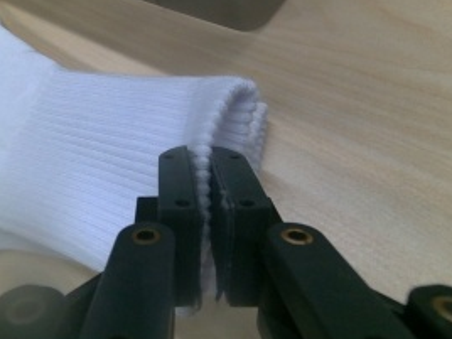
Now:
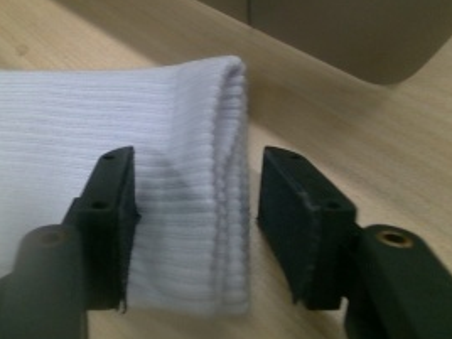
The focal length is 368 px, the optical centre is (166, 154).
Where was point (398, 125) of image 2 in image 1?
[261, 56]
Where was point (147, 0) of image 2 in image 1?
[92, 2]
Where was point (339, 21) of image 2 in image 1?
out of view
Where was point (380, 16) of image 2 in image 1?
out of view
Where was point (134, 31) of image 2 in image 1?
[83, 24]
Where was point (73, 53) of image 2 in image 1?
[42, 46]
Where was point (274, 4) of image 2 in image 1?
out of view
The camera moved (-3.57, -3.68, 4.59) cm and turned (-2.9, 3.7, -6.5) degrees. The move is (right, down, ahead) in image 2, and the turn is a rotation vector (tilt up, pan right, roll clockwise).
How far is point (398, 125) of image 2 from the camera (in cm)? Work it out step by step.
Same point in image 1: (261, 56)
Lens distortion: small
Corrected for the turn = (261, 56) rotated by (2.9, -3.7, 6.5) degrees = (249, 48)
Disparity in x = 249 - 398 = -149 px
Pixels from centre = 249 - 166 = 83 px
Depth = (focal length * move right - pixels from centre * move ahead) / disparity = (368 * (-3.57) - 83 * 4.59) / (-149) = (-1313.76 - 380.97) / (-149) = -1694.73 / (-149) = 11.4 cm
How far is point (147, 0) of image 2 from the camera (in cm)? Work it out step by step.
Same point in image 1: (92, 2)
Lens distortion: small
Corrected for the turn = (92, 2) rotated by (2.9, -3.7, 6.5) degrees = (84, -32)
Disparity in x = 84 - 147 = -63 px
Pixels from centre = 84 - 166 = -82 px
Depth = (focal length * move right - pixels from centre * move ahead) / disparity = (368 * (-3.57) - (-82) * 4.59) / (-63) = (-1313.76 - (-376.38)) / (-63) = -937.38 / (-63) = 14.9 cm
